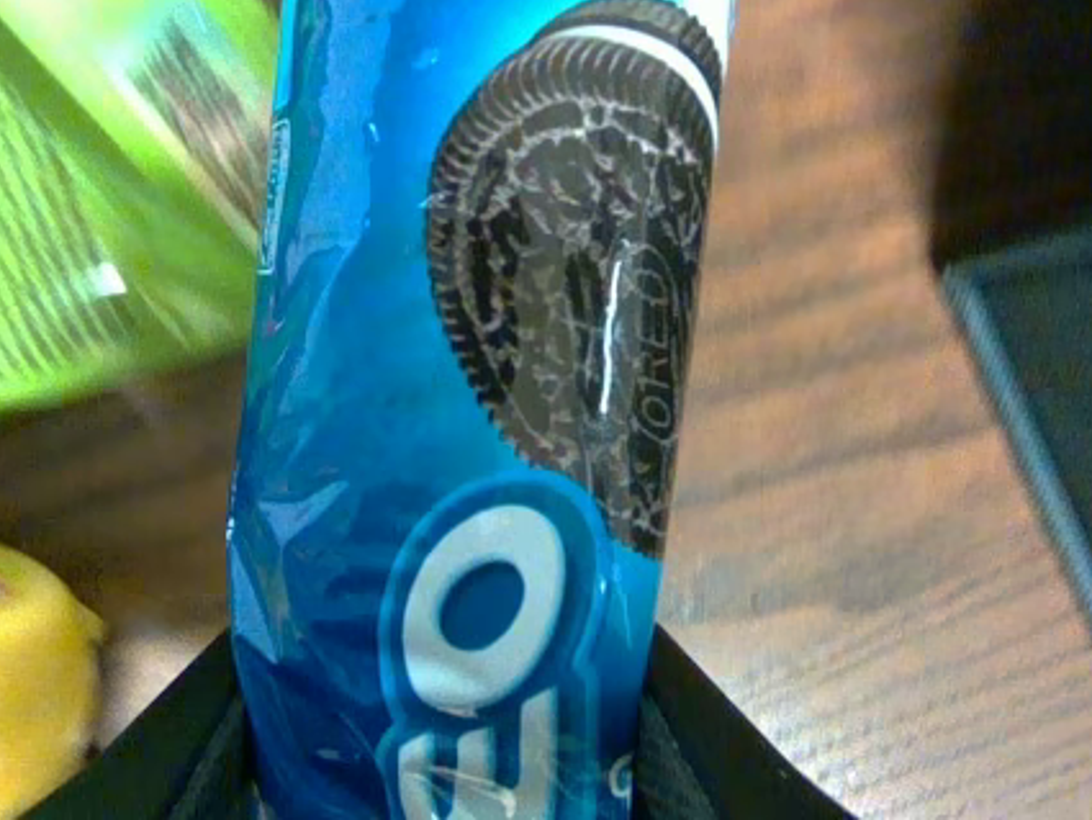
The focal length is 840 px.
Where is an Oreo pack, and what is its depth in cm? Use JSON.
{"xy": [510, 21], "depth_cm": 6.5}
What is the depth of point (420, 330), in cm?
6.6
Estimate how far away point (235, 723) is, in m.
0.072
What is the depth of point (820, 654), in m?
0.127
